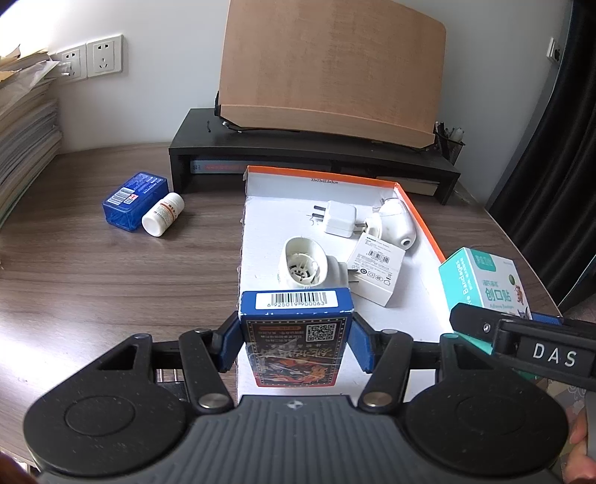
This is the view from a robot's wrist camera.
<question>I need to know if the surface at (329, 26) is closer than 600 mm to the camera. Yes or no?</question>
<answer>Yes</answer>
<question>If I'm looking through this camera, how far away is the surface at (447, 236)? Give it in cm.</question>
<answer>41.1</answer>
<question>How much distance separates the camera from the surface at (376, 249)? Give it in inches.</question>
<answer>12.3</answer>
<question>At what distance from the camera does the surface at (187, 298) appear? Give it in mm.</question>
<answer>262</answer>
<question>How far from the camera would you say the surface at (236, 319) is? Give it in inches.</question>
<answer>5.1</answer>
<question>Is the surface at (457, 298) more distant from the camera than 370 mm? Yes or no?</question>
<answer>No</answer>
